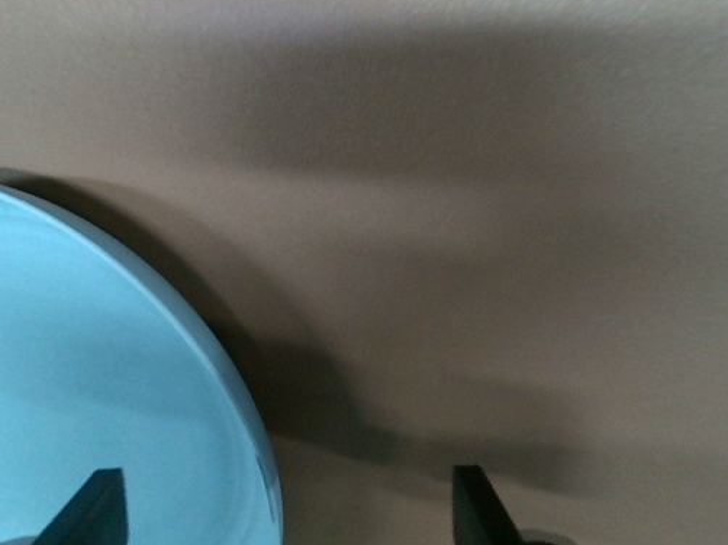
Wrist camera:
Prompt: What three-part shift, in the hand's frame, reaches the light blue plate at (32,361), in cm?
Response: Should be 9.7 centimeters left, 2.2 centimeters up and 4.3 centimeters forward.

